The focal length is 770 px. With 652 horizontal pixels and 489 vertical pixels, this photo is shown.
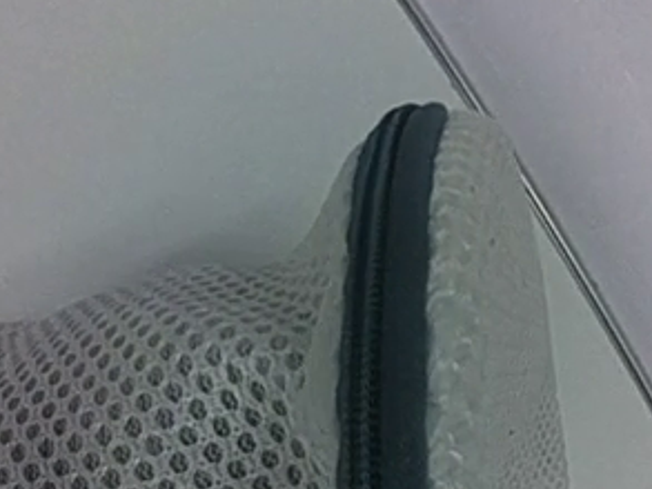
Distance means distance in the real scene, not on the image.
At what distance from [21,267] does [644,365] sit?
458 millimetres

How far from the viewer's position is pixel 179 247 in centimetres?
29.6

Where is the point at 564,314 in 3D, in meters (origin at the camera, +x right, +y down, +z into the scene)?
(0.149, 0.043, 0.462)

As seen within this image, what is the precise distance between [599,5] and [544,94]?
0.250 feet

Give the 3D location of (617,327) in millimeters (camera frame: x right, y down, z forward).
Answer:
(215, 61, 535)

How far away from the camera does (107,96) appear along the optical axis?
0.305 metres

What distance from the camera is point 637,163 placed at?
0.494 meters

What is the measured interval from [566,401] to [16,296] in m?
0.311

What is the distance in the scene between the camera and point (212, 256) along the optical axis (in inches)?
12.03

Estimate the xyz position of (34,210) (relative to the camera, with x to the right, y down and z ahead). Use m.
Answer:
(-0.105, -0.013, 0.262)

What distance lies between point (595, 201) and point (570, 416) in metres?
0.175

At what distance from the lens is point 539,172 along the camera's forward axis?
0.537 m

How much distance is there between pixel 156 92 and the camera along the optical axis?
1.064 feet

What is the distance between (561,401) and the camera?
41.6 cm

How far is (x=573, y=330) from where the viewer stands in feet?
1.503

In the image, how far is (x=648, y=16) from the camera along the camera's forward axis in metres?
0.456
